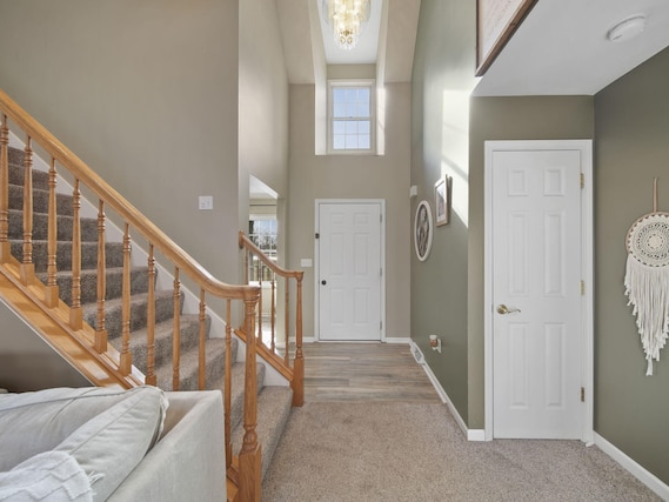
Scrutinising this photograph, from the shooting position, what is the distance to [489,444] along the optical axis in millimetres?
2090

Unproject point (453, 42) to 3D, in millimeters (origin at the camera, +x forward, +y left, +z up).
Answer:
(2519, -965, 1676)

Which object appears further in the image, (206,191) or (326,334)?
(326,334)

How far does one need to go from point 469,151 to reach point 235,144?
184 centimetres

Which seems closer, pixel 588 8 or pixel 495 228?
pixel 588 8

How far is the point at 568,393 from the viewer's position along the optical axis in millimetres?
2114

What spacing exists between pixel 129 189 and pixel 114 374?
1.76 meters

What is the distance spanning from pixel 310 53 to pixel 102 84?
247cm

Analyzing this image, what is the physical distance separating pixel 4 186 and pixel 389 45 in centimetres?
425

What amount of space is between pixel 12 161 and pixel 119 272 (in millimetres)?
1255

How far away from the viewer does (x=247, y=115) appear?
2898 mm

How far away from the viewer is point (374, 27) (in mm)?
4385

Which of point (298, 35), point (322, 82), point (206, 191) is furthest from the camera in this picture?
point (322, 82)

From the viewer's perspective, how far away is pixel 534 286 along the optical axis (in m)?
2.14

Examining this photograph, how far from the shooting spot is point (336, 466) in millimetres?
1942

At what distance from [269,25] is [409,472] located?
4338 millimetres

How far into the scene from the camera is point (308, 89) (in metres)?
4.55

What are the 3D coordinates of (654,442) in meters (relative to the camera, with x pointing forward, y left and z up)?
(1.65, -1.75, -1.05)

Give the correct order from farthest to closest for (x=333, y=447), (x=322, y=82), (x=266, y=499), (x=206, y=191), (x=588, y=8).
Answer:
(x=322, y=82)
(x=206, y=191)
(x=333, y=447)
(x=266, y=499)
(x=588, y=8)

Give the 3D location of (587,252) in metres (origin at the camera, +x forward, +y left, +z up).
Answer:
(2.08, -1.73, -0.01)

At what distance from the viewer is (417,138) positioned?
13.2ft

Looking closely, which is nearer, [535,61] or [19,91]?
[535,61]

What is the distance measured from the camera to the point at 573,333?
6.93ft
